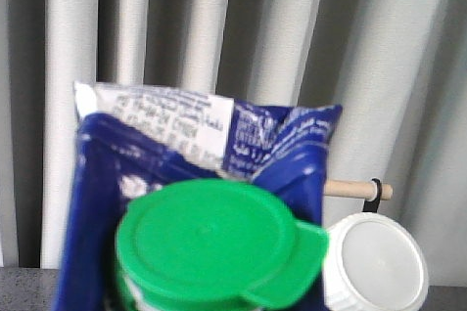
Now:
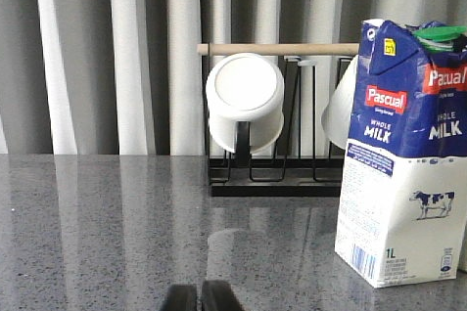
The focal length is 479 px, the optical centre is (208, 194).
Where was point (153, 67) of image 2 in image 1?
[18, 146]
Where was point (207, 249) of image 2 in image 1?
out of view
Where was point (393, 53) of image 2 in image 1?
out of view
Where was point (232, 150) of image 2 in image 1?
out of view
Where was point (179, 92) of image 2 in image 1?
[58, 188]
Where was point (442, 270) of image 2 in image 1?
out of view
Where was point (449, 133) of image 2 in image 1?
out of view
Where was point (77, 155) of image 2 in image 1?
out of view
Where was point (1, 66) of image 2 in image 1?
out of view
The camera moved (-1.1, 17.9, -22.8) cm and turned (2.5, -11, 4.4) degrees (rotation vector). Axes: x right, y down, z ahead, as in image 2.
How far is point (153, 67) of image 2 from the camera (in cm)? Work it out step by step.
Same point in image 1: (18, 146)
Lens distortion: small
With the camera's turn undone = (18, 146) rotated by (-2.5, 11, -4.4) degrees = (116, 180)
Disparity in y = 180 − 67 = 113 px
Pixels from centre = 180 − 194 = -14 px
Depth = (focal length × move down − pixels from centre × move ahead) ÷ disparity = (479 × 17.9 − (-14) × (-22.8)) ÷ 113 = (8574.1 − 319.2) ÷ 113 = 8254.9 ÷ 113 = 73.1 cm
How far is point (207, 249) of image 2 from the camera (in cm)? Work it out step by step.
Same point in image 1: out of view, so can't triangulate
Depth ≈ 44.7 cm
